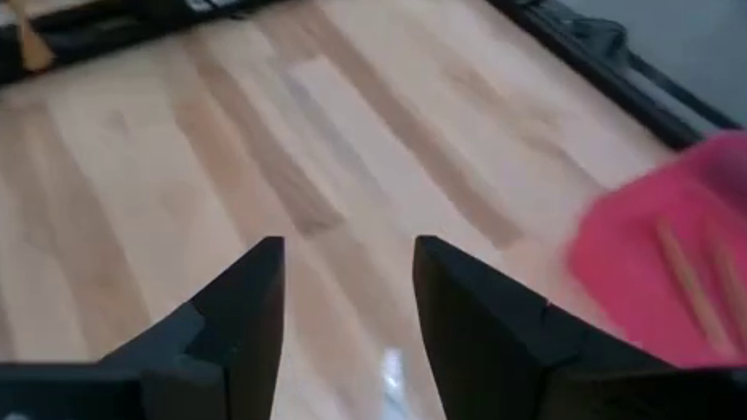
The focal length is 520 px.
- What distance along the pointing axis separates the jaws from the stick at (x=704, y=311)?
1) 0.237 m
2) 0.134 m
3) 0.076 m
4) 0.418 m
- 1) 0.237 m
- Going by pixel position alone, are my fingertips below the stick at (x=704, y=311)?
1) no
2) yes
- 1) no
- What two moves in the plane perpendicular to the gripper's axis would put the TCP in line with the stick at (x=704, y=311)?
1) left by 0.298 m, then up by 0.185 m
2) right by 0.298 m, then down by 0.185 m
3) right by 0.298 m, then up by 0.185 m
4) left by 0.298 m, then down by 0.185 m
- 2) right by 0.298 m, then down by 0.185 m
